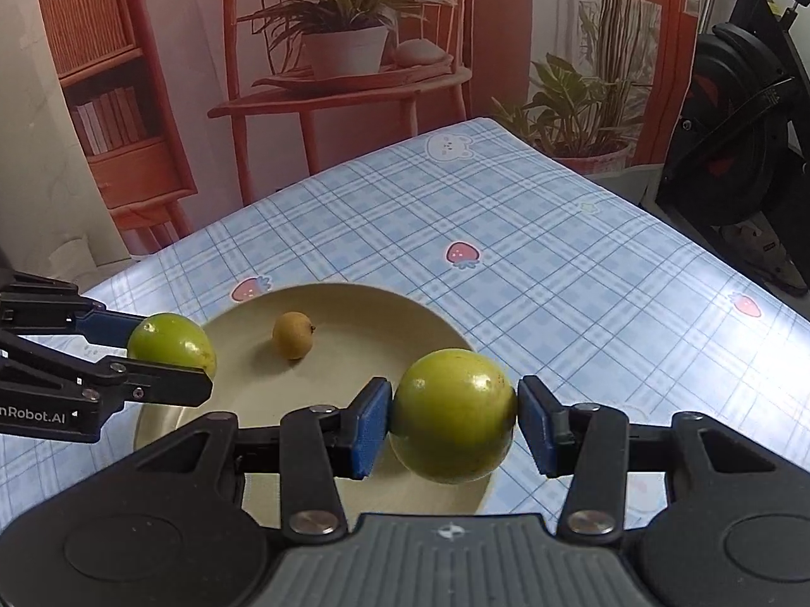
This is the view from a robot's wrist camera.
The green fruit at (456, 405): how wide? 0.032 metres
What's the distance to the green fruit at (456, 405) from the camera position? 0.116 metres from the camera.
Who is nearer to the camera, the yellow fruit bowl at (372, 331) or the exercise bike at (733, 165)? The nearer one is the yellow fruit bowl.
